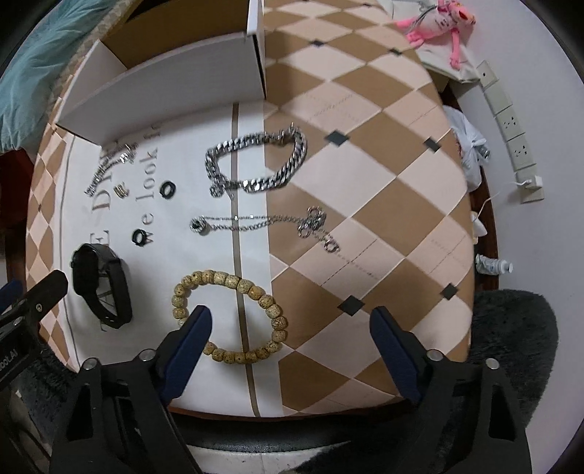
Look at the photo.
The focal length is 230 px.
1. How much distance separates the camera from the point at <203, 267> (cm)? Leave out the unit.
14.9
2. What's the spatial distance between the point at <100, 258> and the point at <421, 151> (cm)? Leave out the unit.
27.1
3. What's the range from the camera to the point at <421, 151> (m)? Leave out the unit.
0.145
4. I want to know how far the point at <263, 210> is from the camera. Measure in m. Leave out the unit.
0.148
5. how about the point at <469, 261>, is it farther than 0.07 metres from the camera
Yes
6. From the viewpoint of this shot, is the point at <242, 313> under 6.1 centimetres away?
No
